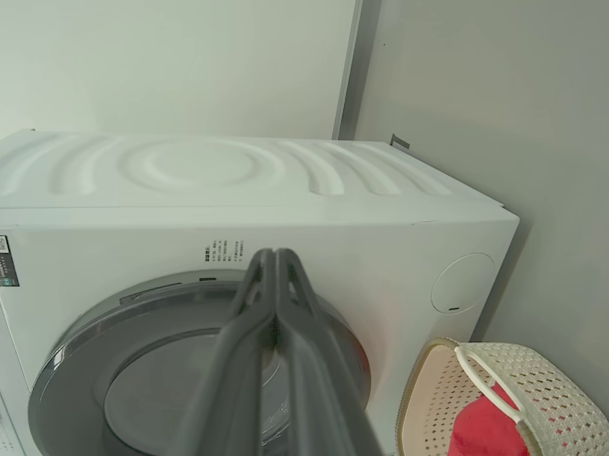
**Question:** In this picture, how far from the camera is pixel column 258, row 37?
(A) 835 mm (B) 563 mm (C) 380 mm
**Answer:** (A)

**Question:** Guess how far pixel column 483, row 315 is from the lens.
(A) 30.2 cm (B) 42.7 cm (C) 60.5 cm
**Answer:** (C)

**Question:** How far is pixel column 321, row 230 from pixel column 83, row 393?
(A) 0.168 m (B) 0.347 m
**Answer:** (B)

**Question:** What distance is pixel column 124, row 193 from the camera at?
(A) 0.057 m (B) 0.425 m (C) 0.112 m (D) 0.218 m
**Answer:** (B)

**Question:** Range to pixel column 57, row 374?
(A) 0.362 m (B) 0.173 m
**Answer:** (A)

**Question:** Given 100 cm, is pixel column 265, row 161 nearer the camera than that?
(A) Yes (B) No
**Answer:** (A)

